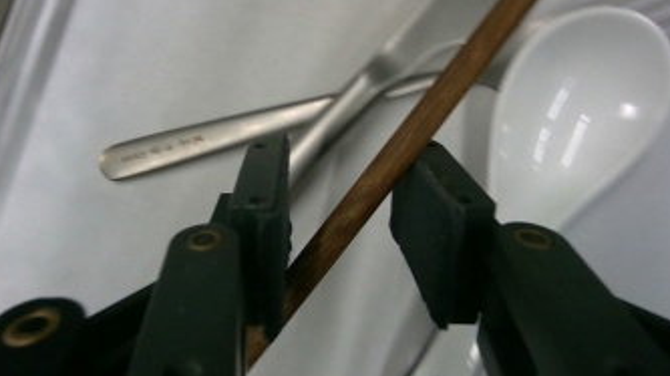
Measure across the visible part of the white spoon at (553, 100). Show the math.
Real size ≈ 4.2 cm
Edge pixels: (512, 64), (626, 165)
Size in the image = √((626 - 512)² + (165 - 64)²) = 152 px
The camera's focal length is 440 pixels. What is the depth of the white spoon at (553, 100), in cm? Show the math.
Depth = focal length × real size / size in the image = 440 × 4.2 / 152 = 12.2 cm
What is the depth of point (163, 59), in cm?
15.7
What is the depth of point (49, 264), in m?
0.15
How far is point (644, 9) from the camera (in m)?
0.14
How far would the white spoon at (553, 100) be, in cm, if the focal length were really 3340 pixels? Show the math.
Depth = focal length × real size / size in the image = 3340 × 4.2 / 152 = 92.3 cm
